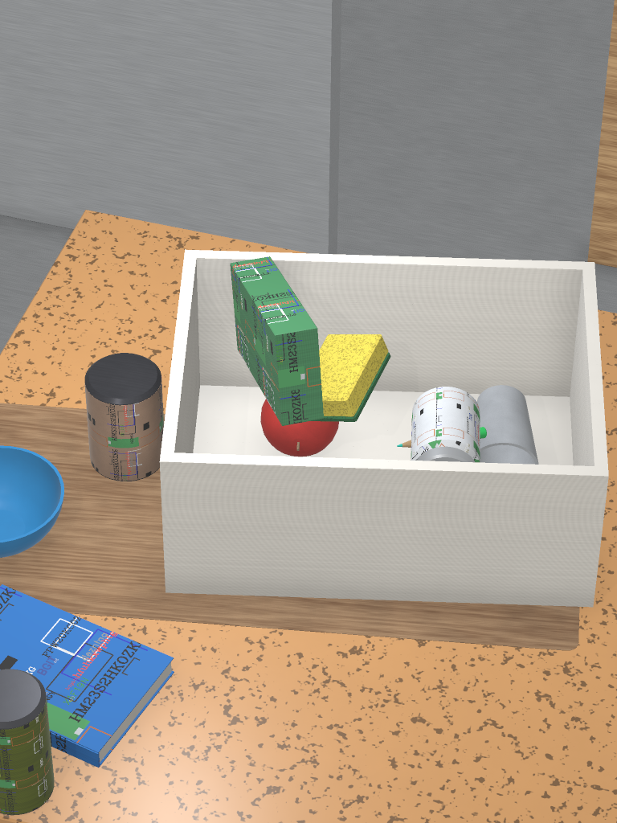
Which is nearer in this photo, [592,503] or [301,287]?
[592,503]

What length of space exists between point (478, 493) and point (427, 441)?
0.080m

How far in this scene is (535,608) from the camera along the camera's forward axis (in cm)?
240.1

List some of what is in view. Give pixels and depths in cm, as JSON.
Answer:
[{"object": "box", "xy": [277, 341], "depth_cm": 235.3}, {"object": "sponge", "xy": [349, 373], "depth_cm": 246.0}]

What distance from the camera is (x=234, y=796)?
223.5cm

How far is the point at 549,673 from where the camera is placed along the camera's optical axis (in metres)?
2.341

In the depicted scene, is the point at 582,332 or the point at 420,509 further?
the point at 582,332

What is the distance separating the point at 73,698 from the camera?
2.289 meters

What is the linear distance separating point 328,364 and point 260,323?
10.7 centimetres

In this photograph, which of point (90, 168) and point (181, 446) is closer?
point (181, 446)

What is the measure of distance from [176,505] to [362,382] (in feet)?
0.789

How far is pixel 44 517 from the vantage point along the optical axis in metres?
2.465

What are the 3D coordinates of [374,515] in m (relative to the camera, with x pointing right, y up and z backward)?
(0.060, -0.094, -2.332)

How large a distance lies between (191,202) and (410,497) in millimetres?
1562

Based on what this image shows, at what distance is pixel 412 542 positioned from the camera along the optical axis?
235.4cm

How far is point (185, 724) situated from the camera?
229.4 centimetres

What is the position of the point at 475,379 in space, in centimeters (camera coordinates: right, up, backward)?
(16.9, 3.2, -260.1)

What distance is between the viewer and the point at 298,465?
90.32 inches
